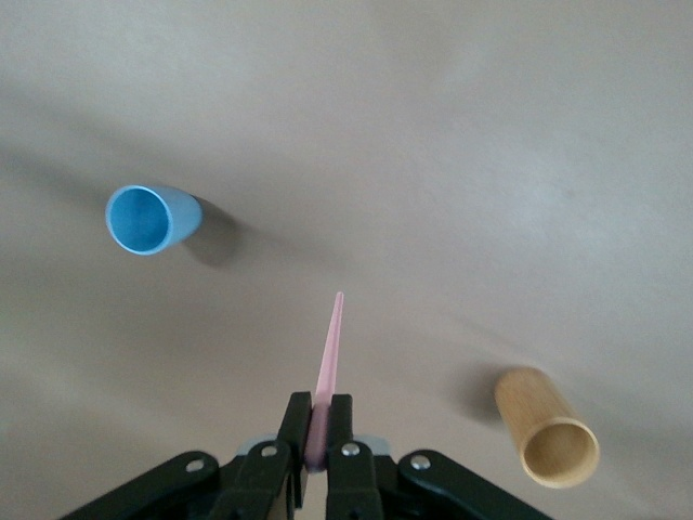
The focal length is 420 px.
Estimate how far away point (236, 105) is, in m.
0.53
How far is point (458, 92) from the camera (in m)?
0.50
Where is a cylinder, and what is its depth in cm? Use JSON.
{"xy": [557, 446], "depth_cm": 49.6}
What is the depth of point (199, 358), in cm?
61.4
